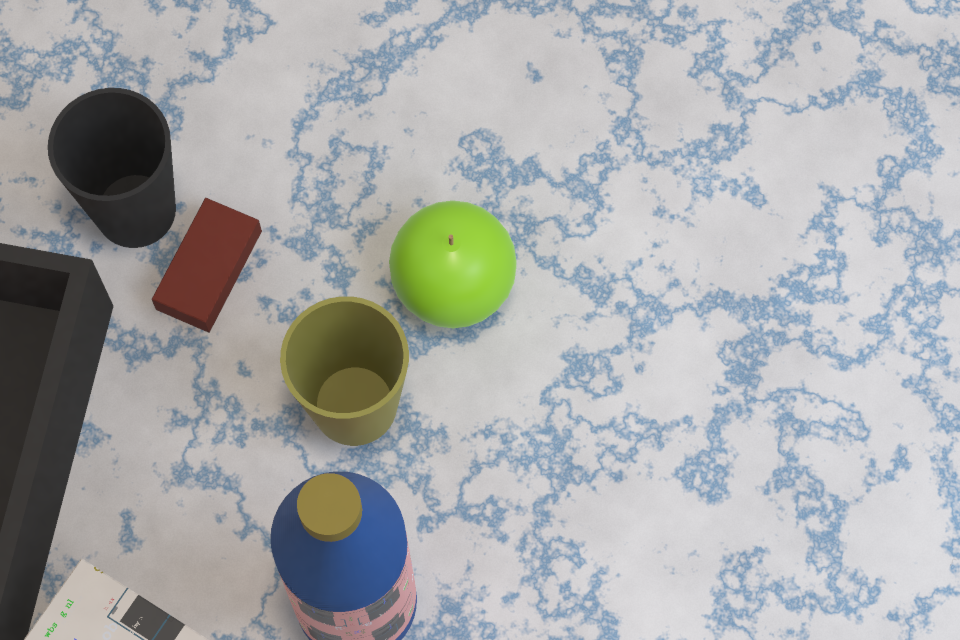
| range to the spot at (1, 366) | 1.4m |
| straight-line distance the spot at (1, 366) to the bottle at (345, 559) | 0.3m |
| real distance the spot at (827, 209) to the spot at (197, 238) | 0.4m |
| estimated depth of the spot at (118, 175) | 1.4m |
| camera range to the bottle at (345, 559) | 1.2m |
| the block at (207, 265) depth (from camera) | 1.4m |
